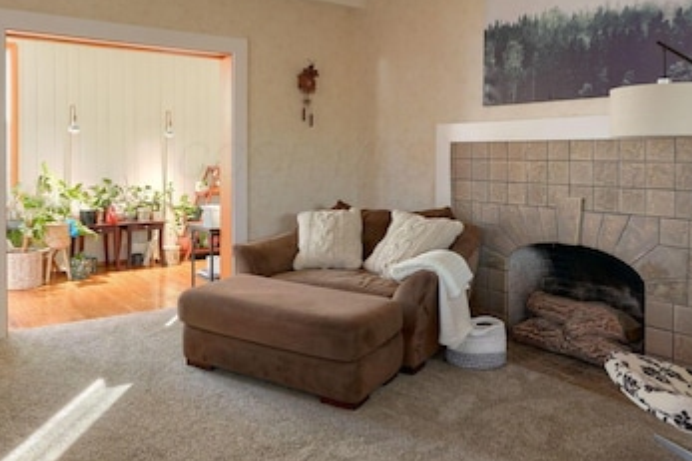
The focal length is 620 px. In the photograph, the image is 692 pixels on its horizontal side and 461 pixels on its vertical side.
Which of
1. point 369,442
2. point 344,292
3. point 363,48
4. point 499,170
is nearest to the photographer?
point 369,442

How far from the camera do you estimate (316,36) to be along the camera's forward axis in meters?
5.29

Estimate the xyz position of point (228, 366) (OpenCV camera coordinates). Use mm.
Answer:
(-650, 729, 3458)

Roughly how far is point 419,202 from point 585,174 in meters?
1.45

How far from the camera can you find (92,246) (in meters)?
6.65

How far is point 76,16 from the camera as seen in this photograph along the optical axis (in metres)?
3.98

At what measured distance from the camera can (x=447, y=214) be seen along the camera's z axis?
4607 millimetres

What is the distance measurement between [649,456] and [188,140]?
6.16 meters

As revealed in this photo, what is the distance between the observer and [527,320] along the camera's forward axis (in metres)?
4.44

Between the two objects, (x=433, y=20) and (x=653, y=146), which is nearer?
(x=653, y=146)

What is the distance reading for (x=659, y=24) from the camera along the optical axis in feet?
11.6

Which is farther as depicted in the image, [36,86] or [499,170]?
[36,86]

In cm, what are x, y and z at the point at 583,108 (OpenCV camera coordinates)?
(149, -78, 395)

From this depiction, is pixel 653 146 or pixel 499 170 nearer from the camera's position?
pixel 653 146

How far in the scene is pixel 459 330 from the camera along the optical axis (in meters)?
3.76

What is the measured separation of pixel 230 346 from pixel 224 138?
213 cm

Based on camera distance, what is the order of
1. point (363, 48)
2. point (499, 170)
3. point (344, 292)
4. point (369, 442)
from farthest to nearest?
1. point (363, 48)
2. point (499, 170)
3. point (344, 292)
4. point (369, 442)

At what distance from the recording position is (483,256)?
15.1 feet

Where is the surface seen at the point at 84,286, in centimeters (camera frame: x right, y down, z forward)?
(-245, 51, 574)

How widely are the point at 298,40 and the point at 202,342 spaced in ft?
9.27

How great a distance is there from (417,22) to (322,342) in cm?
302

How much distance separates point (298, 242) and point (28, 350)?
188 cm

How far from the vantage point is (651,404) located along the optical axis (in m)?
2.40
